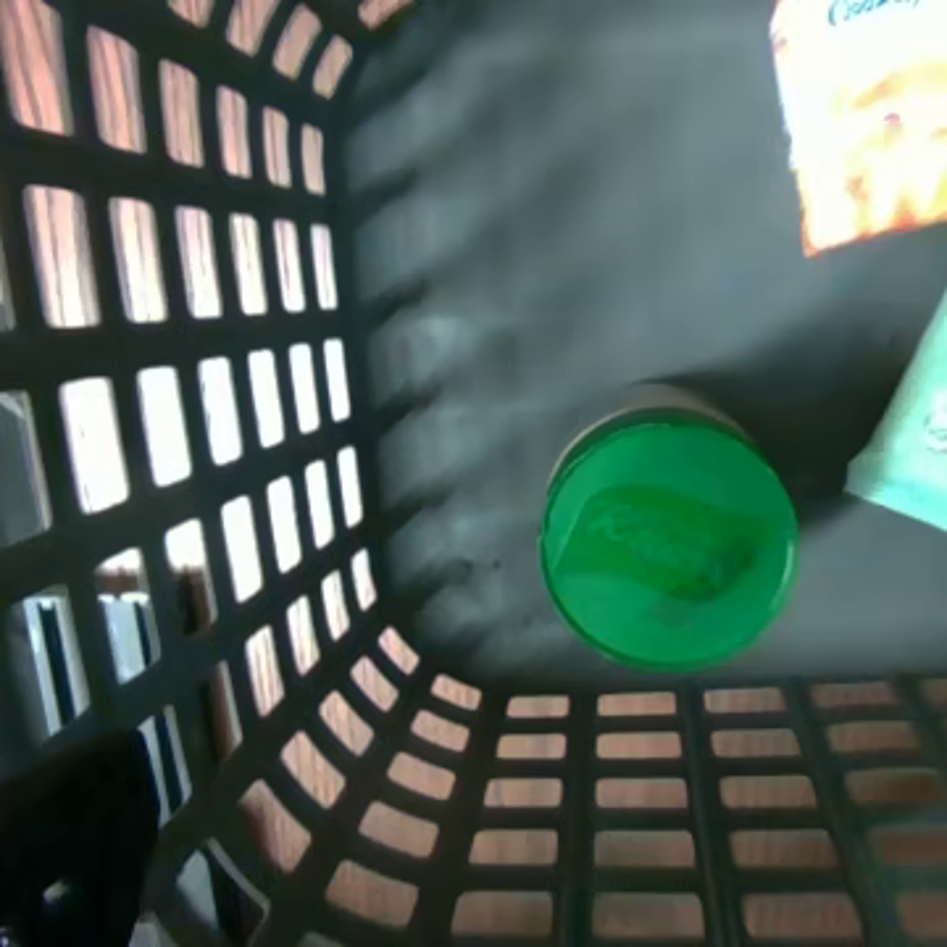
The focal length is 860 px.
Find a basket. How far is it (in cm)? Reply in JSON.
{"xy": [111, 422], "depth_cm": 17.1}
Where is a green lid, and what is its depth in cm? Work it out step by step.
Position in the image: (672, 522)
Edges: (670, 411), (670, 669)
Size in pixels = 669 - 411 = 258 px
True size ≈ 6.5 cm
Depth = focal length · true size / size in pixels = 860 · 6.5 / 258 = 21.7 cm
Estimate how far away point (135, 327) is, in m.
0.18
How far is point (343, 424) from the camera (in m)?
0.28
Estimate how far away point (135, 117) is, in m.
0.18
